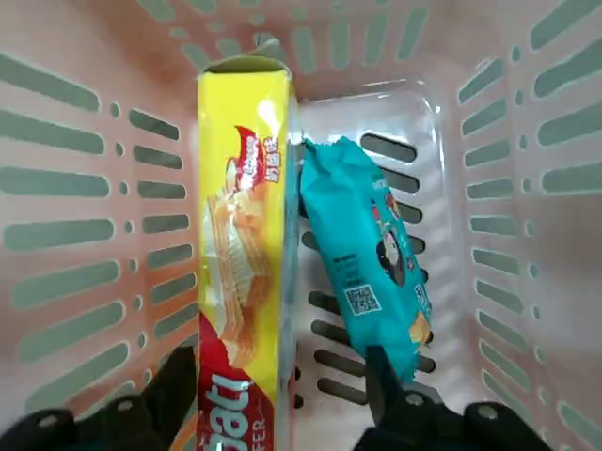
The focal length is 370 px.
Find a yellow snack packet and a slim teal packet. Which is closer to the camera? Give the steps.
Yellow snack packet: at (245, 245), depth ~ 12.7 cm
Slim teal packet: at (361, 255), depth ~ 17.2 cm
Compare the depths: 12.7 < 17.2
Answer: yellow snack packet
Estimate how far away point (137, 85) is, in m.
0.164
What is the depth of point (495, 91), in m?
0.156
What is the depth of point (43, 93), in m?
0.117
